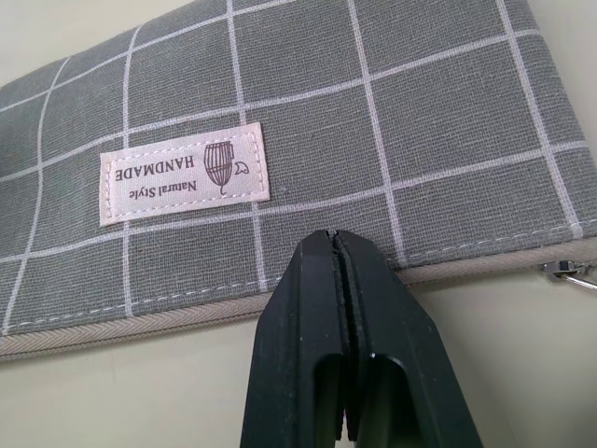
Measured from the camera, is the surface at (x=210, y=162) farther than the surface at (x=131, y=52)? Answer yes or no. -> No
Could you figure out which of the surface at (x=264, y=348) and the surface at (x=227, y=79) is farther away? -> The surface at (x=227, y=79)
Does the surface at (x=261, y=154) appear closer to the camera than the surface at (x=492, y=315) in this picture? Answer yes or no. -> No
